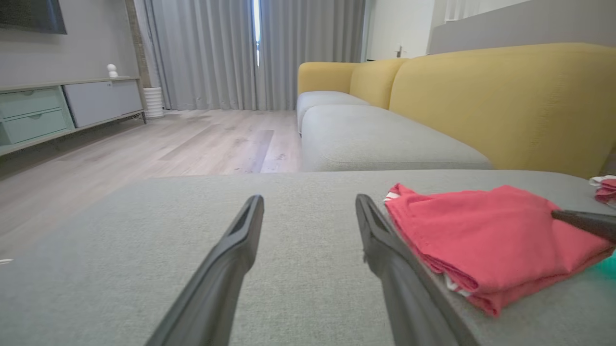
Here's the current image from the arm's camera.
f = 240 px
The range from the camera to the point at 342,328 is 179mm.
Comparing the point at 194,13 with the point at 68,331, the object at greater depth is the point at 194,13.
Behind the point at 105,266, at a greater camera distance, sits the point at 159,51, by 2921mm.
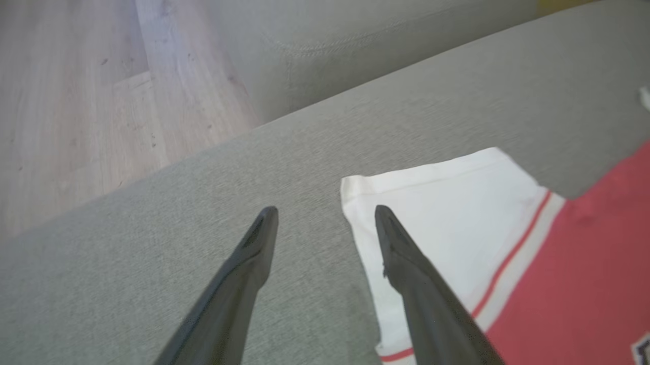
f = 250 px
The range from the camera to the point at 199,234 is 179mm.
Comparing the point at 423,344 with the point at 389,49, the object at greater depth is the point at 389,49.
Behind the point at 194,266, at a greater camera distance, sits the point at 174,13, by 789mm.
